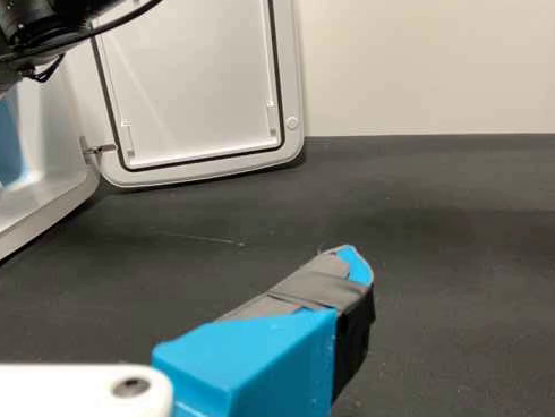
Distance of the spot at column 370, row 414 from the lens in centimeters?
Answer: Approximately 28.0 centimetres.
Please report the distance between the lens and the spot at column 518, row 382. Answer in centimeters.
Answer: Its depth is about 29.3 centimetres.
So how much further back is the spot at column 386, row 226 than the spot at column 361, row 384, then in centimeters?
Answer: The gap is 19.2 centimetres.
How far off is the spot at column 54, row 249 from whoever took this picture in centimeters?
Answer: Depth: 50.8 centimetres.
If I'm looking through this camera, how far away is the spot at column 428, row 76 in centimeters?
Answer: I'd estimate 72.9 centimetres.
Is the spot at column 489, row 205 nearer than 22 centimetres to the camera or not?
Answer: No.
